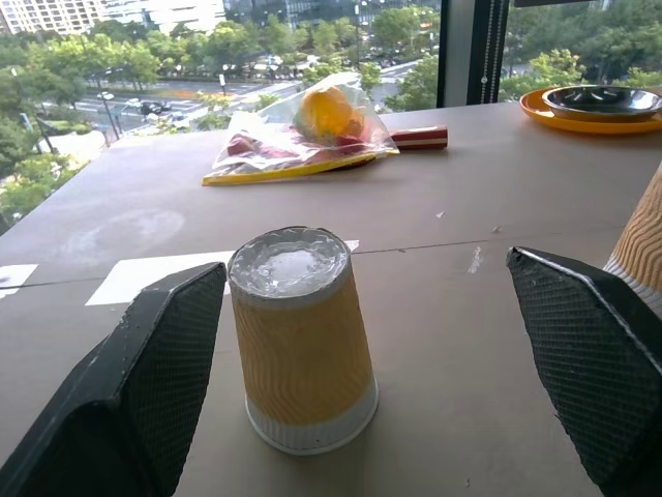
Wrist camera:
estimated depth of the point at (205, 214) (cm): 44.4
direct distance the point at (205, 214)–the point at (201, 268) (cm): 37.1
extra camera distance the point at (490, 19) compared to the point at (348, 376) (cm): 71.9
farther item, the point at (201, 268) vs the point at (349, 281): point at (349, 281)
